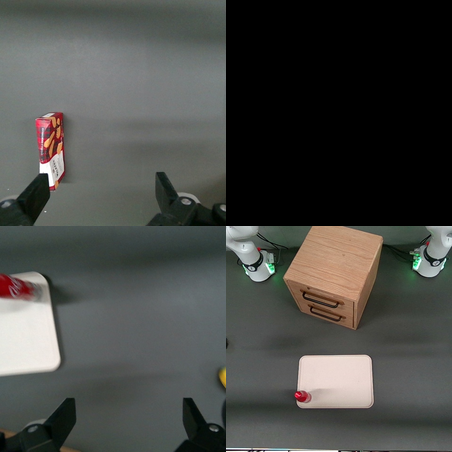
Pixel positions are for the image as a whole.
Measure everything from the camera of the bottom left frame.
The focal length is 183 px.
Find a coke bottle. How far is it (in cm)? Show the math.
Location: (8, 287)
Edge pixels: (12, 298), (13, 277)
Size in the image = √((13 − 12)² + (298 − 277)²) = 21 px
Actual size ≈ 4.8 cm
Distance = focal length × actual size / size in the image = 183 × 4.8 / 21 = 41.8 cm
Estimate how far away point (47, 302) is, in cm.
49.5
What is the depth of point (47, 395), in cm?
52.8
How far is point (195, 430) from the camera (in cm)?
10.3
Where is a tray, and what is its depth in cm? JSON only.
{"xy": [18, 339], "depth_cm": 51.0}
